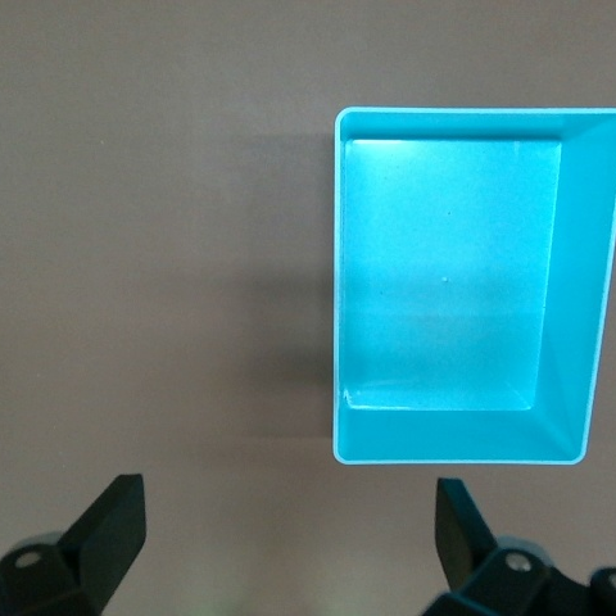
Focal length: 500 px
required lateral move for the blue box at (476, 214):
right
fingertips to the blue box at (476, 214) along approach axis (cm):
36.4
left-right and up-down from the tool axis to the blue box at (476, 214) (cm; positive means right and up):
(16.8, 11.7)
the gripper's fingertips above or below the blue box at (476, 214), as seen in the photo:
below
